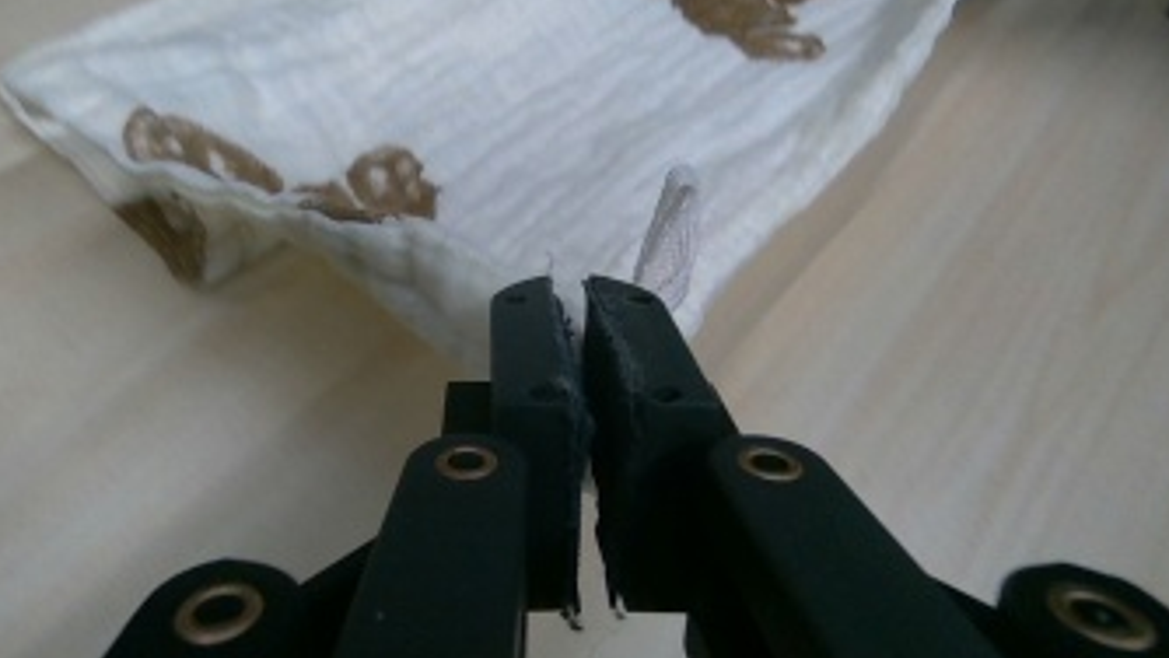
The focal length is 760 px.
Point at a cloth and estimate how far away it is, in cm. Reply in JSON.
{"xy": [505, 78], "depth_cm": 21.5}
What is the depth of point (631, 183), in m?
0.195
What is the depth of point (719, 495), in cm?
6.8
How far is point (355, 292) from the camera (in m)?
0.180
